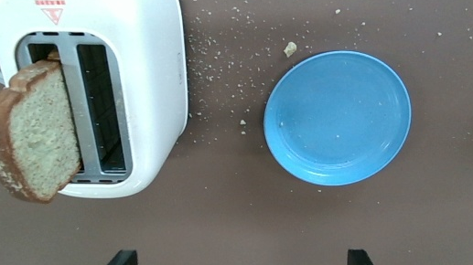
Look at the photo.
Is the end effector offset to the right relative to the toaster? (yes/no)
yes

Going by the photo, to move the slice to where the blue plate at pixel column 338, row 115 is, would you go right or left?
right

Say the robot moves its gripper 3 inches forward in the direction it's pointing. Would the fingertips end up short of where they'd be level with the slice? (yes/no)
yes

